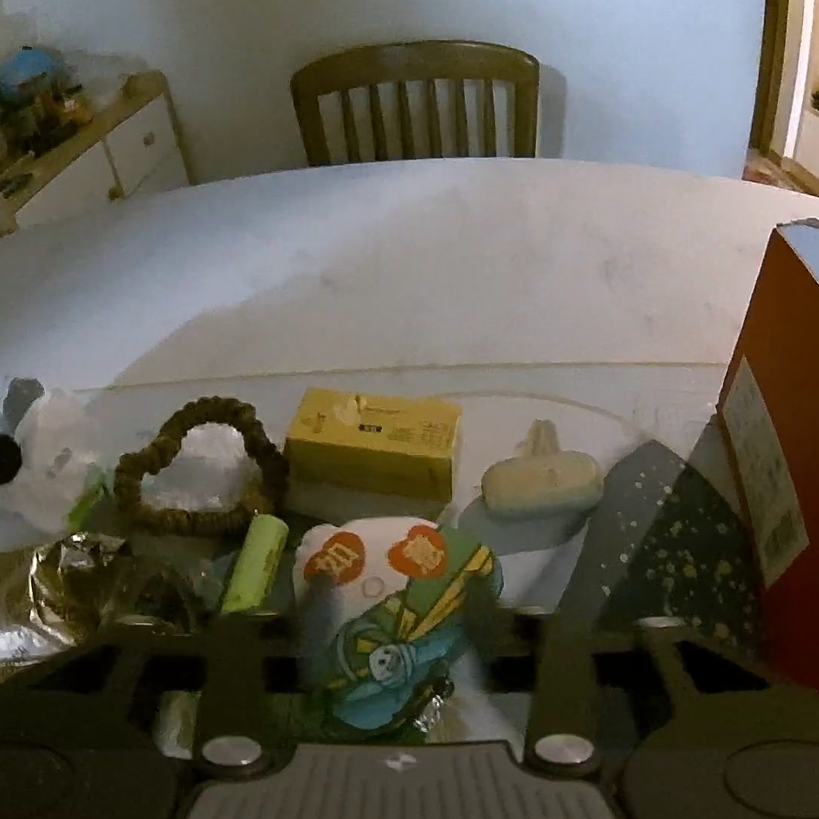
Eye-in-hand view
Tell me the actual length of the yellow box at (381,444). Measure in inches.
2.8
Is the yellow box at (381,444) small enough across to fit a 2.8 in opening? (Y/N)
Y.
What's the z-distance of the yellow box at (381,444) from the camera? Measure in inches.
8.9
